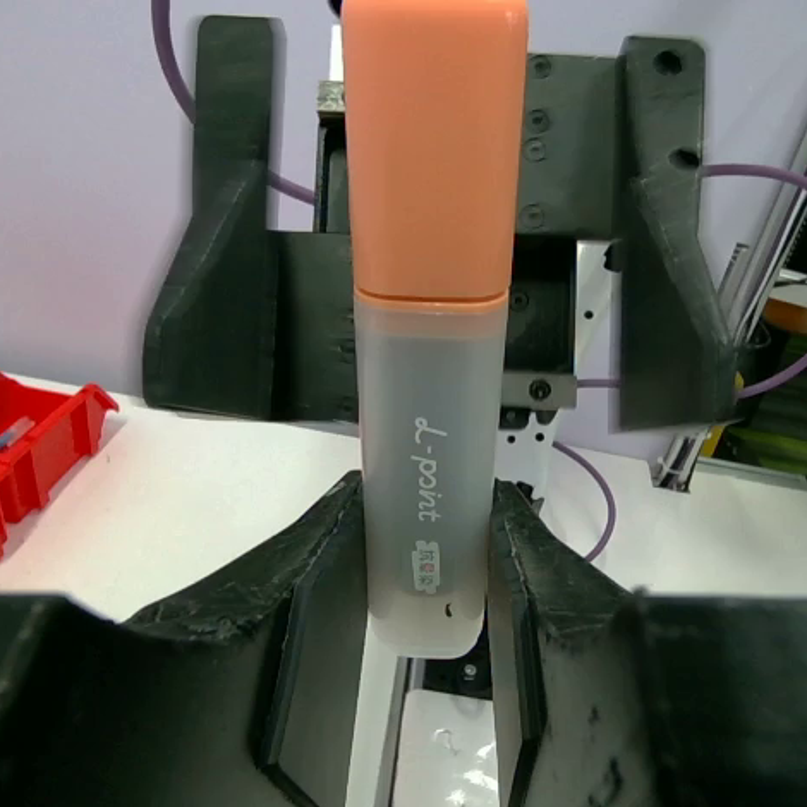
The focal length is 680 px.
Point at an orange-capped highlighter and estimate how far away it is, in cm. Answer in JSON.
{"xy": [435, 67], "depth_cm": 8.1}
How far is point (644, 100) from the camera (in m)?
0.163
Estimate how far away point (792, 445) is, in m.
2.773
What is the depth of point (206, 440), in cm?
75.4
